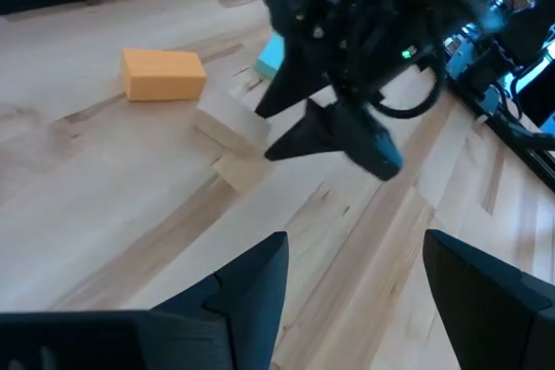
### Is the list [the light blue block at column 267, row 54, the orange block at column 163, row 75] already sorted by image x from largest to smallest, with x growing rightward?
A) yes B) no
A

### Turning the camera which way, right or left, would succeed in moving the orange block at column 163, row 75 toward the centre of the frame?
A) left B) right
A

